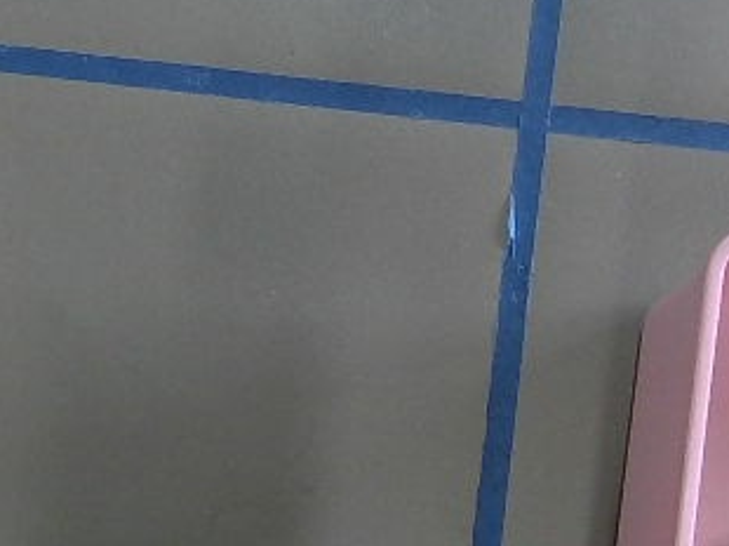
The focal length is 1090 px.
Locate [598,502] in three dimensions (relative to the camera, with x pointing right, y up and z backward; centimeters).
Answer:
(7.9, -7.8, -37.1)

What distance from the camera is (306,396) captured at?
14.80 inches

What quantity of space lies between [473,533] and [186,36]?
0.660ft

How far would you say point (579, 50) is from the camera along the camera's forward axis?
1.267ft

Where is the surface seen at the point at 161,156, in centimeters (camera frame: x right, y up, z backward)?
(-7.2, 4.1, -38.5)

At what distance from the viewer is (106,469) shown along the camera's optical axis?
14.74 inches

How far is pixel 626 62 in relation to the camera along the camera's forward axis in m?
0.39

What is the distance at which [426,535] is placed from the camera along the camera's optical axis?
1.217 feet

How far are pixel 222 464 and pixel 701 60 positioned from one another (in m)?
0.22

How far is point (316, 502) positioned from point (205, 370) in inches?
2.34

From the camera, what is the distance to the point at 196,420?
37.6cm

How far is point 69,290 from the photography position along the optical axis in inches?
14.98

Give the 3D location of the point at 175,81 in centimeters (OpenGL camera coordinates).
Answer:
(-6.8, 6.8, -38.7)

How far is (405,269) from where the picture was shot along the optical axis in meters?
0.38

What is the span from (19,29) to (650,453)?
0.26 m

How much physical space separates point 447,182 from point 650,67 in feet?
0.27

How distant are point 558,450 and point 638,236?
0.08 m

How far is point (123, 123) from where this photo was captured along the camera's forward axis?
38.6cm
